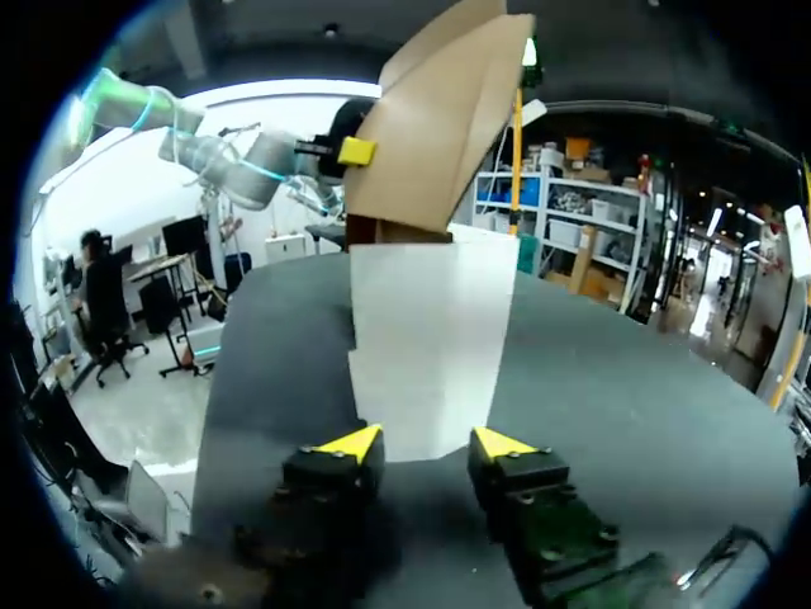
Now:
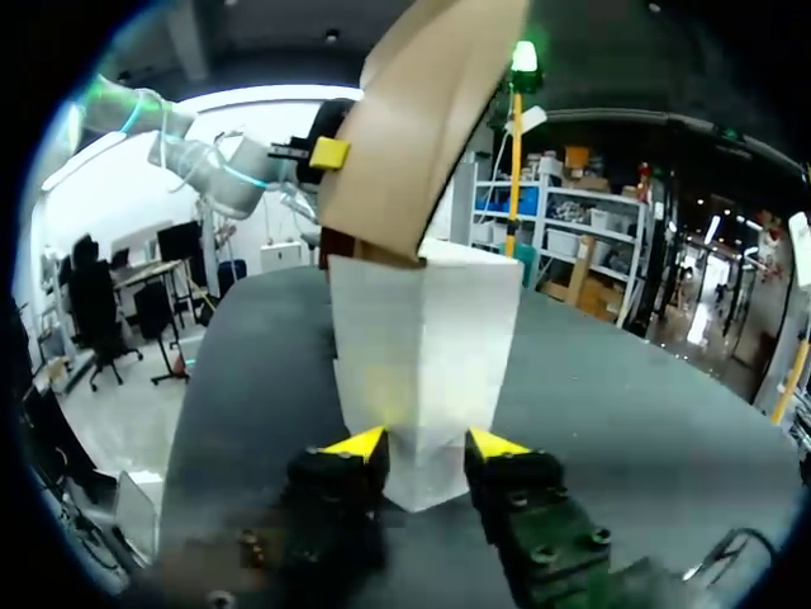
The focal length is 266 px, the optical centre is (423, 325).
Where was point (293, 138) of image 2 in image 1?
[317, 136]
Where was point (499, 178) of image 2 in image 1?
[501, 169]
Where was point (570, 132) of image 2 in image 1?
[570, 124]
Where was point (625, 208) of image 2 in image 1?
[626, 199]
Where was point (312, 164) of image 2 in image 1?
[340, 160]
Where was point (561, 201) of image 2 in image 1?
[563, 191]
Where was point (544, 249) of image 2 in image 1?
[546, 239]
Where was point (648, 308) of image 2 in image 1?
[649, 298]
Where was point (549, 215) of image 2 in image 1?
[551, 205]
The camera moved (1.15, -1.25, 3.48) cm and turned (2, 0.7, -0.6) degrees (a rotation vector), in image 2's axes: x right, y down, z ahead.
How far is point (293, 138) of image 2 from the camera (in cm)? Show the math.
In image 1: (317, 136)
Lens distortion: too large to triangulate
Depth ≈ 19.8 cm
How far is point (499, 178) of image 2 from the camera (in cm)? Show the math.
In image 1: (501, 169)
Lens distortion: too large to triangulate
Depth ≈ 317.3 cm
